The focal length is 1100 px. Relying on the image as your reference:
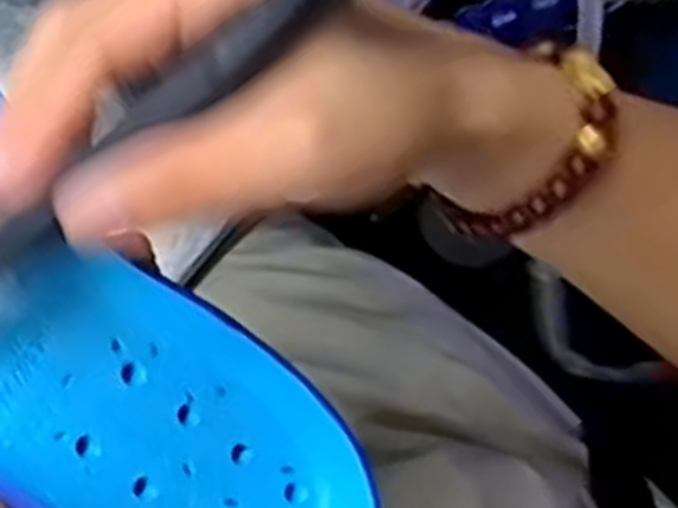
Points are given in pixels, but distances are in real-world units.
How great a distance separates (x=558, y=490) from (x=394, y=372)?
8.5cm

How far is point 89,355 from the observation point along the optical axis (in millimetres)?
293

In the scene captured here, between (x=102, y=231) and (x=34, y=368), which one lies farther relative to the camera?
(x=34, y=368)

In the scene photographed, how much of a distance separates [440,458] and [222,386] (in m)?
0.174

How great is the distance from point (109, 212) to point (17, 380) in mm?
74

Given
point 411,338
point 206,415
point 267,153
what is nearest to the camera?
point 267,153

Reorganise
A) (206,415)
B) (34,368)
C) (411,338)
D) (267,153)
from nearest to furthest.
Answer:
(267,153), (34,368), (206,415), (411,338)

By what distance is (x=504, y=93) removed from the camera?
0.919 ft

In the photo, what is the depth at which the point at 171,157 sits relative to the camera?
23.1cm

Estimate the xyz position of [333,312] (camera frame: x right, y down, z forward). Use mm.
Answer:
(-4, 28, 553)

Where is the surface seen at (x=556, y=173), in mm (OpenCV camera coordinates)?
(53, -21, 294)

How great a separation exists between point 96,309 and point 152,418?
0.035 metres

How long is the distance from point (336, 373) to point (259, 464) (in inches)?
8.43

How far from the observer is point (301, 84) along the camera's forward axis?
9.29 inches

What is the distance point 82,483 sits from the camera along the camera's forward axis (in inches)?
11.35

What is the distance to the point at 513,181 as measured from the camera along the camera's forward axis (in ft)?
0.974

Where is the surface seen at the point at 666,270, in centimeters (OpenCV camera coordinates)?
(9.1, 0.4, 34.4)

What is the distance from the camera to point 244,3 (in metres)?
0.232

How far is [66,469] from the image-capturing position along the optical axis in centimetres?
28.6

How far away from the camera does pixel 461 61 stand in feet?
0.883

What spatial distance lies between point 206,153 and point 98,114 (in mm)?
25

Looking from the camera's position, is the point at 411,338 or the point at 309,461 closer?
the point at 309,461

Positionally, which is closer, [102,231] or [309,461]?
[102,231]
